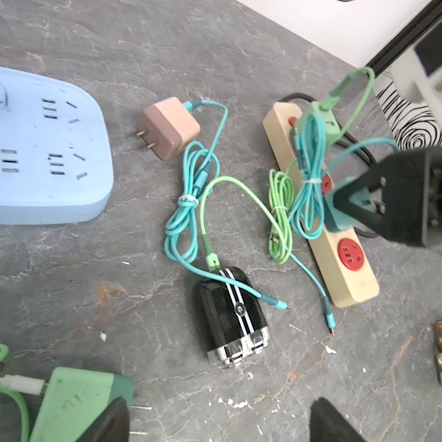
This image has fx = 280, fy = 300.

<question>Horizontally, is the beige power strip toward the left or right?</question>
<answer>right</answer>
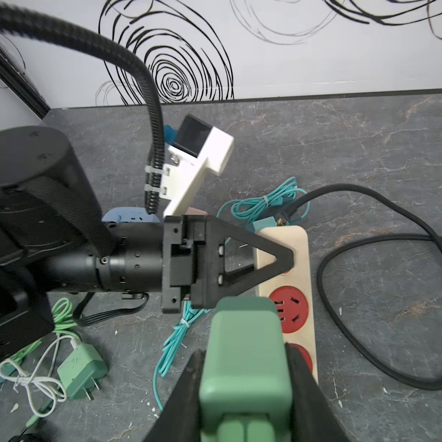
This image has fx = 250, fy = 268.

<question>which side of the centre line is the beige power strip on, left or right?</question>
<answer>right</answer>
